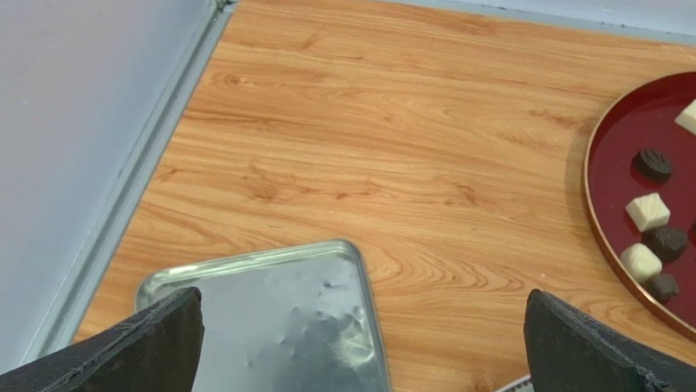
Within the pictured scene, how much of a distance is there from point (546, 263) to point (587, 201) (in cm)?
6.2

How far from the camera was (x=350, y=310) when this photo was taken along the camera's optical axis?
46.0cm

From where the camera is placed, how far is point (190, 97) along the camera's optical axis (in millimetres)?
606

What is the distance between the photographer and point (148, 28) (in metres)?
0.612

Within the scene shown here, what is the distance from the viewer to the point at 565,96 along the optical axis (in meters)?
0.583

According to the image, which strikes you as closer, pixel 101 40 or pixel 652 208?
pixel 652 208

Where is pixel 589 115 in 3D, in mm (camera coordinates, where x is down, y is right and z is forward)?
(-79, 239, 568)

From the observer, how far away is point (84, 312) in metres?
0.477

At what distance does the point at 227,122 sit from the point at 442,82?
22.2 cm

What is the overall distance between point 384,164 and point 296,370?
208 mm

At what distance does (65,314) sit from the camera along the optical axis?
516 millimetres

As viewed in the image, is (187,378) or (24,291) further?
(24,291)

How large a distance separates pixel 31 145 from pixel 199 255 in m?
0.158

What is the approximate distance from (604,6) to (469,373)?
0.441m

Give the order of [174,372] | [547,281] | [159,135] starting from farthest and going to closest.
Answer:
1. [159,135]
2. [547,281]
3. [174,372]

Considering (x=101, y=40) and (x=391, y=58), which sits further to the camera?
(x=391, y=58)

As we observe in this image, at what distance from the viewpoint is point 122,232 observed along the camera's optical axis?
1.693 feet

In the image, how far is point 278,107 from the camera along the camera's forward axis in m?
0.588

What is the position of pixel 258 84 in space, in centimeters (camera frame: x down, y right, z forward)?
(-11.4, -9.1, 60.7)

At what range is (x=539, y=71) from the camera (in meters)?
0.604

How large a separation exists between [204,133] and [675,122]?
1.505 ft

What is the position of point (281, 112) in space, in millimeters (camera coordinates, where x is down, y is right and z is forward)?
(-82, -65, 584)

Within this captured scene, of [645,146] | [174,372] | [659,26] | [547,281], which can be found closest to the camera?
[174,372]
